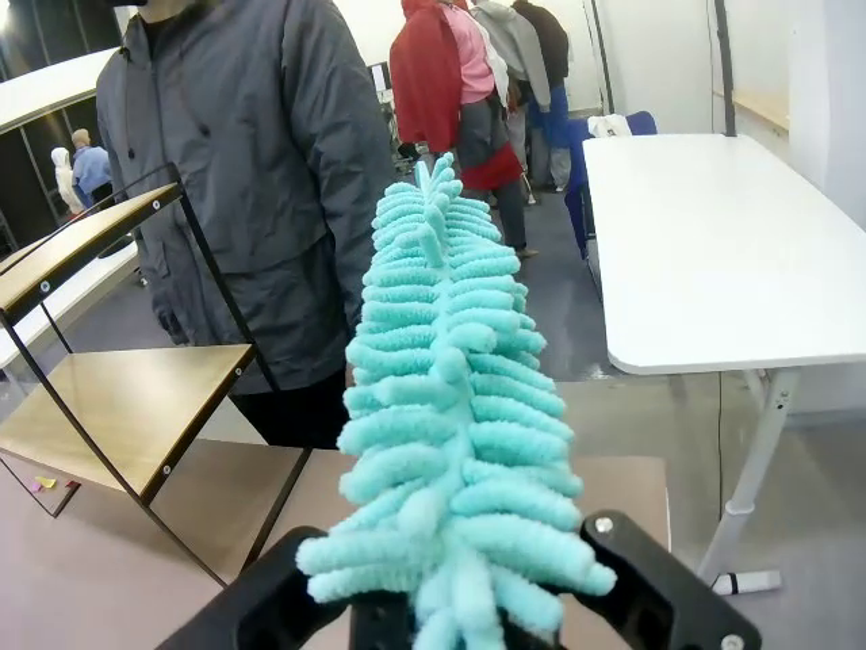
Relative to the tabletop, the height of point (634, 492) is 0 centimeters.
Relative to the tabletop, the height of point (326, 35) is 44 centimeters.
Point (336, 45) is 42 centimeters above the tabletop.
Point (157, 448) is 16 centimeters above the tabletop.
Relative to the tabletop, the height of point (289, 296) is 12 centimeters.
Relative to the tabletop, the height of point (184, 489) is 0 centimeters.
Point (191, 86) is 44 centimeters above the tabletop.
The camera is 39 centimeters above the tabletop.
